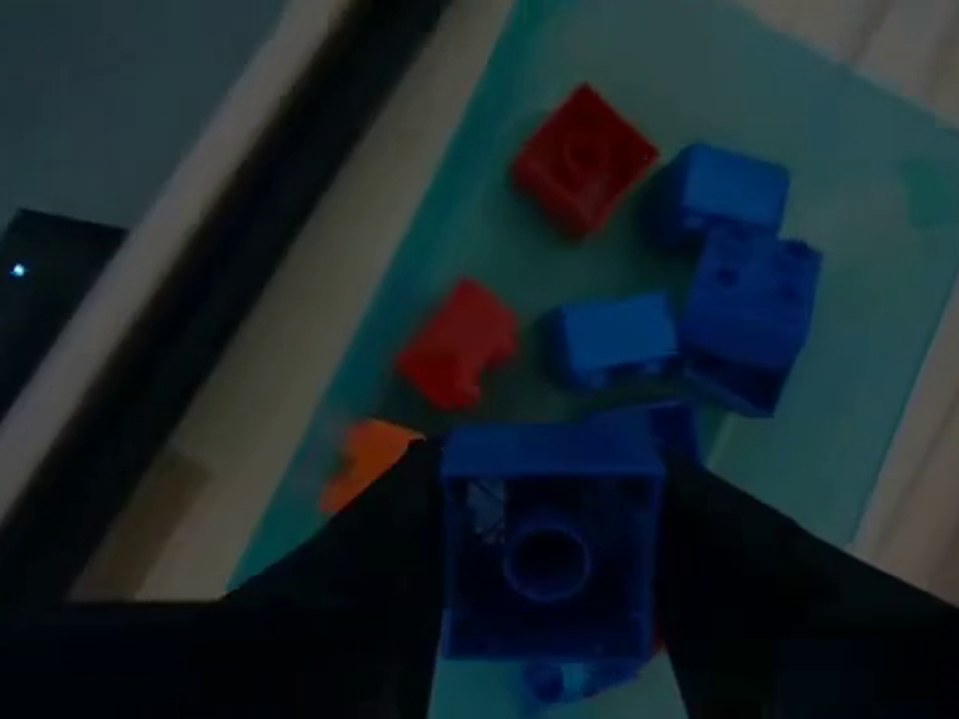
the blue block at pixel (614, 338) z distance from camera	17.8 cm
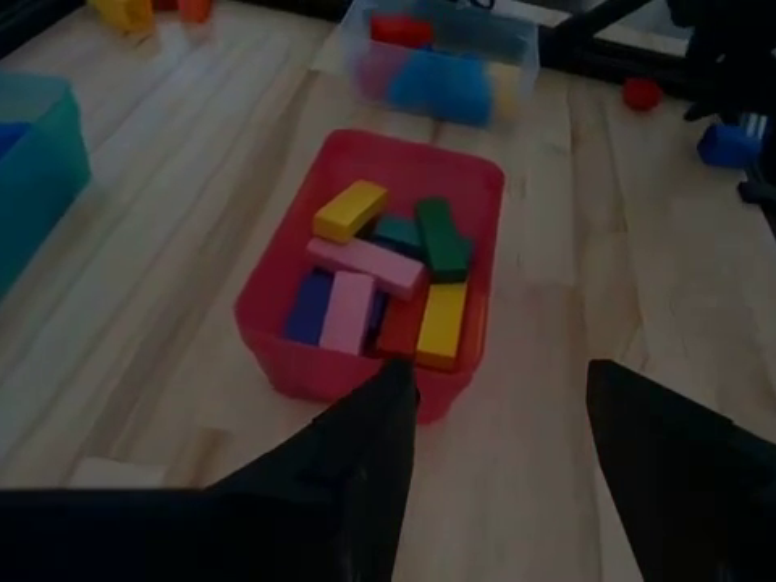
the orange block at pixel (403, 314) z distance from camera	33.7 cm
